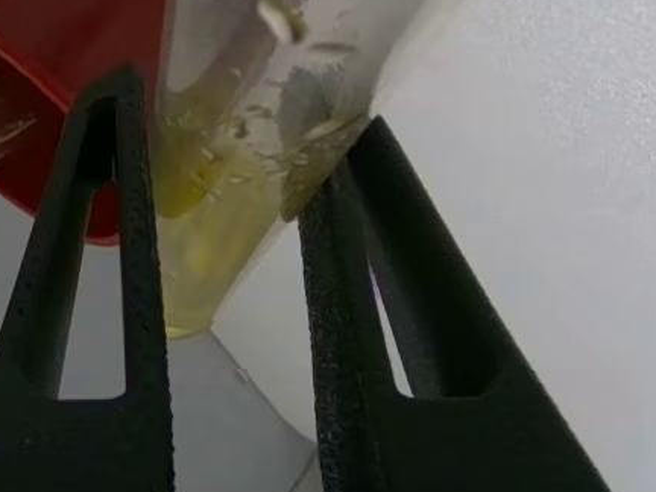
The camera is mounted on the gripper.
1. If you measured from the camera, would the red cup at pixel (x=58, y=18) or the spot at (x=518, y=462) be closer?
spot at (x=518, y=462)
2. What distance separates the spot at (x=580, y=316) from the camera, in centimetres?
33.6
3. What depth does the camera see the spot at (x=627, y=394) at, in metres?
0.358
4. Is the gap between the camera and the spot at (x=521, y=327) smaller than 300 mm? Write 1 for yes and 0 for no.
0
